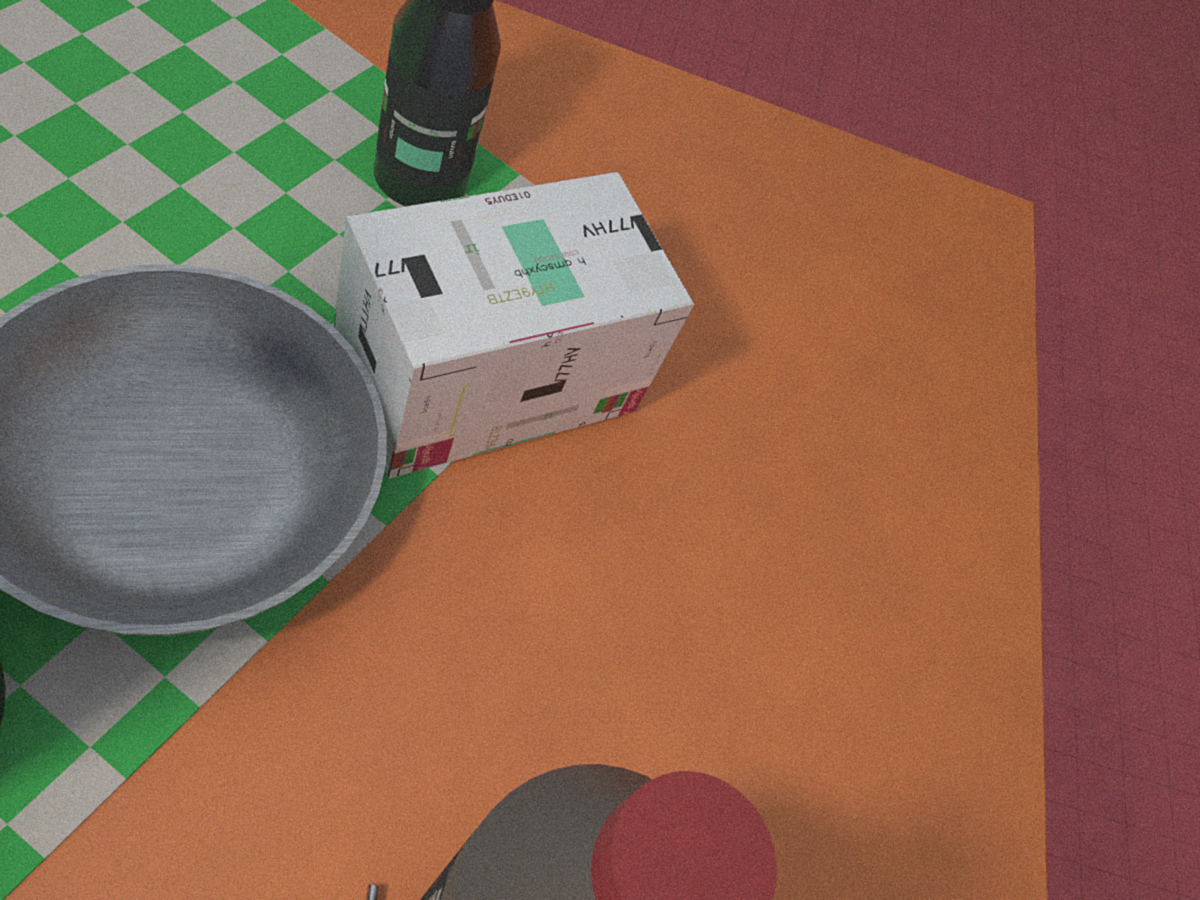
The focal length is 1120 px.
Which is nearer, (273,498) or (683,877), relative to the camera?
(683,877)

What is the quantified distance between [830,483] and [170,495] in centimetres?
27.2

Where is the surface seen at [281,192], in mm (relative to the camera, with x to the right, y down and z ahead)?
(-140, -113, 490)

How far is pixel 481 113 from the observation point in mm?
472

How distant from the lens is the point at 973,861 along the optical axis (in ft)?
1.38

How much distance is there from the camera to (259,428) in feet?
1.39

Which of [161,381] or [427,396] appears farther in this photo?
[161,381]

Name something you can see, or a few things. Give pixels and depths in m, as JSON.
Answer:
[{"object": "bowl", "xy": [178, 449], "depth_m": 0.412}]

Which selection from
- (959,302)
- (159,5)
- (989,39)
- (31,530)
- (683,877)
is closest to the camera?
(683,877)

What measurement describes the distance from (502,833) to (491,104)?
1.346 feet

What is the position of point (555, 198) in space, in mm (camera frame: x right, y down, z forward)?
(-17, -96, 425)

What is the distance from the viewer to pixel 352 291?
1.351 feet

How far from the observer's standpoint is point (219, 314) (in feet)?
1.40

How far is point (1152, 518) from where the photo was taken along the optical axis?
1443 millimetres

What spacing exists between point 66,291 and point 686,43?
143.3 cm

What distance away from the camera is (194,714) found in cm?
37.2

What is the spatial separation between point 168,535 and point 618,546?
0.554 feet

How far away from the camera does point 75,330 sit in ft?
1.33
